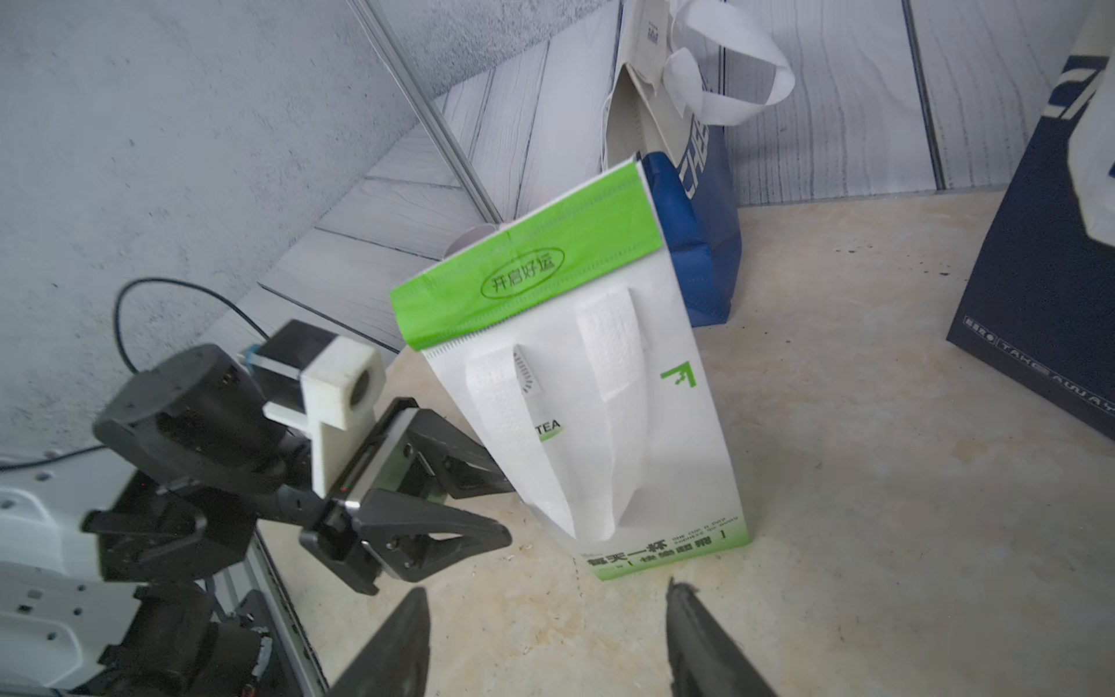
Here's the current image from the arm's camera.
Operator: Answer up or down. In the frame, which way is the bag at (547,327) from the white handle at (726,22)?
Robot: down
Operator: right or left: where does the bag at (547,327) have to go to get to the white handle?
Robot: right
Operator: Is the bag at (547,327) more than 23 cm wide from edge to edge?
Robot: no
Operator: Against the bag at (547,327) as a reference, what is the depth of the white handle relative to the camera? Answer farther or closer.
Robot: farther
